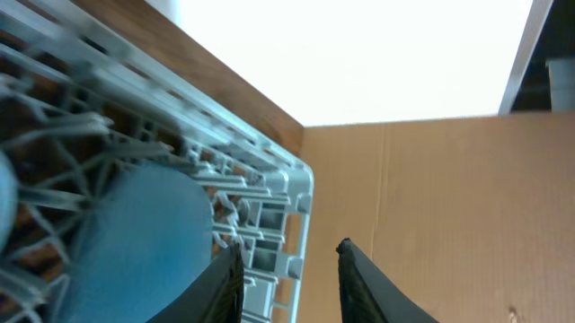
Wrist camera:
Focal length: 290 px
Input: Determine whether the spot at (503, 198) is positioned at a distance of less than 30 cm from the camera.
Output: no
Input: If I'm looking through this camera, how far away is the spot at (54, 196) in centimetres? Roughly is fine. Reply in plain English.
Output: The z-distance from the camera to the spot at (54, 196) is 22 cm.
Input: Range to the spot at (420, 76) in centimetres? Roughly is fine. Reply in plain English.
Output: The camera sees the spot at (420, 76) at a depth of 40 cm.
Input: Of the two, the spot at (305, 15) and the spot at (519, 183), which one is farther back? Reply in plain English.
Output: When the spot at (305, 15) and the spot at (519, 183) are compared by camera distance, the farther is the spot at (519, 183).
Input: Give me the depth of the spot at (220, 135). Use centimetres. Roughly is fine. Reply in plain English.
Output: The estimated depth of the spot at (220, 135) from the camera is 33 cm.
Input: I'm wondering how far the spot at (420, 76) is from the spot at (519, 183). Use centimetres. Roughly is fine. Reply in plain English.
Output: The 3D distance between the spot at (519, 183) and the spot at (420, 76) comes to 22 cm.
